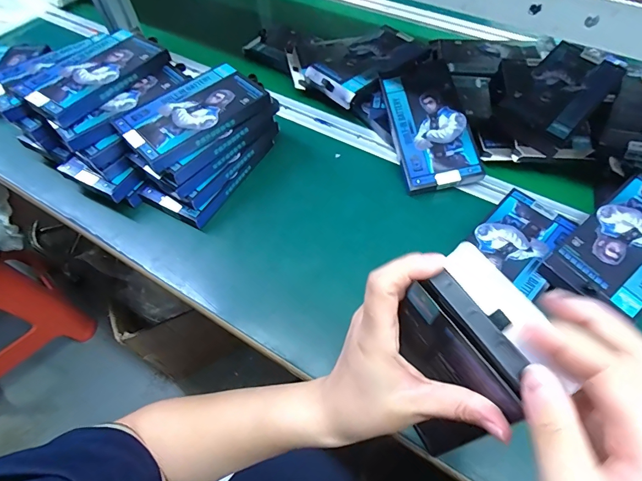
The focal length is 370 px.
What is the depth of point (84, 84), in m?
0.455
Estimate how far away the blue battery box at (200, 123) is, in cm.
44.6
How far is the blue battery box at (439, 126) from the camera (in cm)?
48.5
